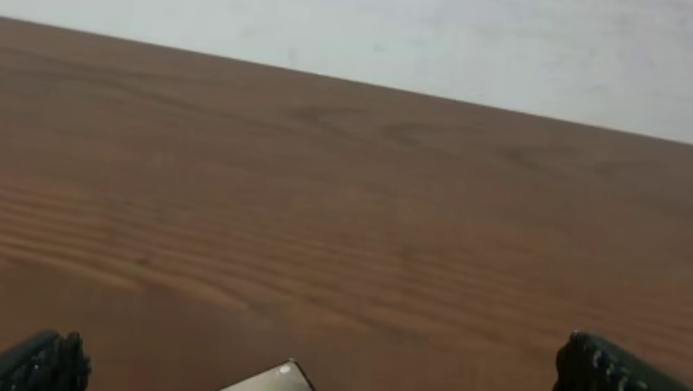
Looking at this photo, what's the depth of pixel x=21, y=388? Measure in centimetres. 7.9
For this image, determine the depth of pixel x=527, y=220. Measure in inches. 17.8
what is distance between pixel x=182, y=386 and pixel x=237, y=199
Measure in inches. 6.1
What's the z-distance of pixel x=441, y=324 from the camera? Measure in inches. 13.4
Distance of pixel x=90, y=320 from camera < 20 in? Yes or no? yes
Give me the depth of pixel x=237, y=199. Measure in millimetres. 400
